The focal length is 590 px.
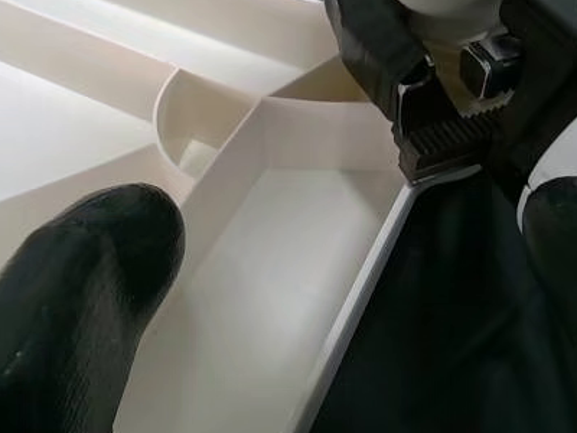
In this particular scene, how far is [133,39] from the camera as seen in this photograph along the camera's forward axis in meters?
0.243

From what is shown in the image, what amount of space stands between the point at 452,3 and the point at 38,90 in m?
0.166

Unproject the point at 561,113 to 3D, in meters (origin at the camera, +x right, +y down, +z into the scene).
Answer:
(0.058, -0.022, 0.122)

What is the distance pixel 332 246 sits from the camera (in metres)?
0.185

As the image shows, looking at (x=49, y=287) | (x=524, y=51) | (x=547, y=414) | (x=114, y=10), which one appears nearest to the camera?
(x=49, y=287)

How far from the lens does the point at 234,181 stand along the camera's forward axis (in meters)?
0.190

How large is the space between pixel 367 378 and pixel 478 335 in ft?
0.133

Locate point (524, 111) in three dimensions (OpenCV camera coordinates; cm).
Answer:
(5.3, -2.4, 13.1)

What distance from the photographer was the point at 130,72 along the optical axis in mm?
209

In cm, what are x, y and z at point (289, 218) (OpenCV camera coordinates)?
(0.0, 0.0, 19.1)

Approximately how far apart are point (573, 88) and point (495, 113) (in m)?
0.033

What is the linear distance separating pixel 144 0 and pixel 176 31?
1.9 centimetres

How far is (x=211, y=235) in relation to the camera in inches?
7.33

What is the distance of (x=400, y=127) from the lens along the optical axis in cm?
15.2

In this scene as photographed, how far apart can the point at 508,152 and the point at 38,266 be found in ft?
0.361

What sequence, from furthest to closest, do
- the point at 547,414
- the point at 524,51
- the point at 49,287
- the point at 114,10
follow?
the point at 114,10
the point at 547,414
the point at 524,51
the point at 49,287

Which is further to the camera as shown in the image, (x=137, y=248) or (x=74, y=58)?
(x=74, y=58)

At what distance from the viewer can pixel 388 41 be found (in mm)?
145

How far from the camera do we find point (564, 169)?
0.115 meters

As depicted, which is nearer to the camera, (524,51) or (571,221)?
(571,221)

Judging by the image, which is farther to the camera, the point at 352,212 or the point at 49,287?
the point at 352,212

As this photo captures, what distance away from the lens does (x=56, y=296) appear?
0.215 feet

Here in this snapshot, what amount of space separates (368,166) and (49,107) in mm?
123
